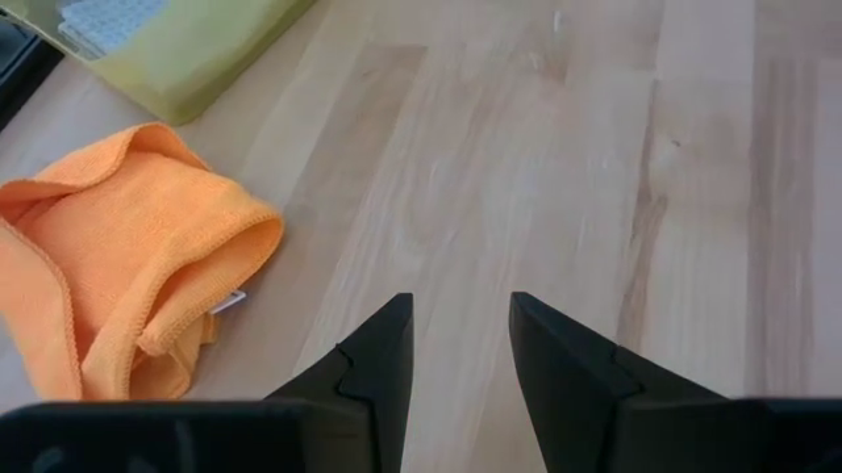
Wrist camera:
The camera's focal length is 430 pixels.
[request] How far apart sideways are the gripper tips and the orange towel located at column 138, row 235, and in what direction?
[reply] Measured sideways from the fingers, the position of the orange towel located at column 138, row 235 is 16.2 centimetres left.
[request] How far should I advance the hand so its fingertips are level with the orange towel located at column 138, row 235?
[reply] The along-axis distance from the fingertips to the orange towel located at column 138, row 235 works out to 11.3 centimetres.
